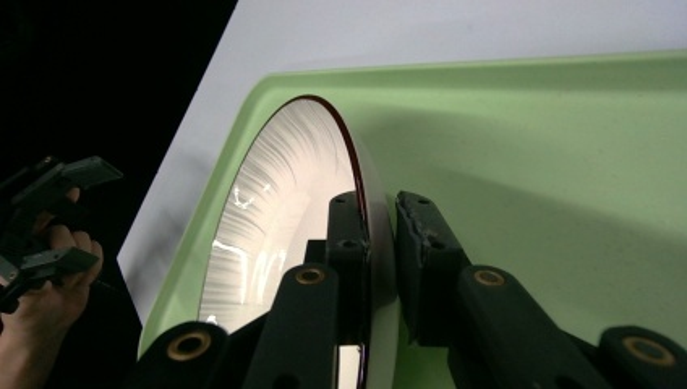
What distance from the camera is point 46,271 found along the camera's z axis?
24.8 cm

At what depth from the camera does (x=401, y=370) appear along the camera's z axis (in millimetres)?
142

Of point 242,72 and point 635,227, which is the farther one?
point 242,72

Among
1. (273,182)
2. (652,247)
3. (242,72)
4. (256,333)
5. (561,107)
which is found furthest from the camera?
(242,72)

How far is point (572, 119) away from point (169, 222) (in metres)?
0.38

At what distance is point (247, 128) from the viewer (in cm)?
31.5

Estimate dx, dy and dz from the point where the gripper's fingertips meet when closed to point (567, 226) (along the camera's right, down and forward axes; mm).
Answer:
(65, 4, 3)

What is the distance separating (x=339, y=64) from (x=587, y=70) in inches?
6.42

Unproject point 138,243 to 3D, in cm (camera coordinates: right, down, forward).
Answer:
(-24.7, 6.0, 42.3)

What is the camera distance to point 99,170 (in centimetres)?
29.5

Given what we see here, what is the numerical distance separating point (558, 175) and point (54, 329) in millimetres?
425

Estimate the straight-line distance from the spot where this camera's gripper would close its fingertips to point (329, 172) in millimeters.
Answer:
59

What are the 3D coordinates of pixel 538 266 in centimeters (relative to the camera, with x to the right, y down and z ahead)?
(6.6, 2.4, 11.8)

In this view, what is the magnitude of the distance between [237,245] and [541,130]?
18.0cm

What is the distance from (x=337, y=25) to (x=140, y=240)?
343 millimetres

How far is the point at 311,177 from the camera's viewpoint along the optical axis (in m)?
0.18

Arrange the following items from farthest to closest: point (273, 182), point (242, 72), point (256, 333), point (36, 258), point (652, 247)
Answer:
point (242, 72) → point (36, 258) → point (273, 182) → point (652, 247) → point (256, 333)

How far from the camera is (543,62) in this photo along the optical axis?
12.8 centimetres

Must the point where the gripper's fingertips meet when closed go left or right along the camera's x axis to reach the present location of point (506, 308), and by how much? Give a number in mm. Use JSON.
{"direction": "right", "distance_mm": 19}

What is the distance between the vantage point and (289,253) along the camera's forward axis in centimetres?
20.4

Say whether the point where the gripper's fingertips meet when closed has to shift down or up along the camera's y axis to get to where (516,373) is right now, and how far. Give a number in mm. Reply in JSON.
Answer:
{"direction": "down", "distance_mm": 17}

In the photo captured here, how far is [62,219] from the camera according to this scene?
31.4 centimetres

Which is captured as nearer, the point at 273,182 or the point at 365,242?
the point at 365,242

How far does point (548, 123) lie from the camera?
0.13m

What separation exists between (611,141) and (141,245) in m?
0.45

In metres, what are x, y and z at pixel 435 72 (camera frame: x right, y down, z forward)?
(0.044, -0.058, 0.166)

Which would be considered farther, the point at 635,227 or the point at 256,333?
the point at 635,227
